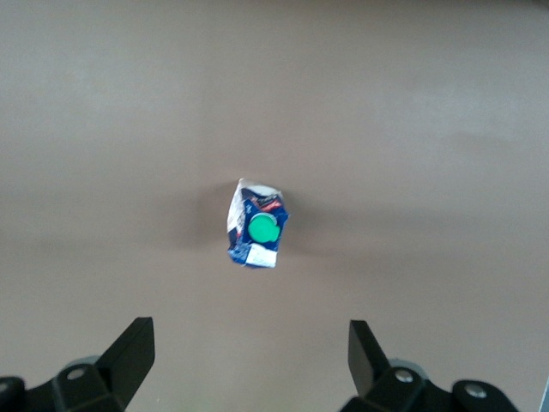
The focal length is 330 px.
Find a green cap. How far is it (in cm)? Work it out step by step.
Position in the image: (263, 231)
Edge pixels: (248, 227), (279, 227)
Span in pixels = 279 - 248 = 31 px
Real span ≈ 3.7 cm
Depth = focal length × real span / span in pixels = 330 × 3.7 / 31 = 39.4 cm
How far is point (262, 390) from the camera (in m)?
0.664
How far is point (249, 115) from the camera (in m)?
0.548
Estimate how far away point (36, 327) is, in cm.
60.2
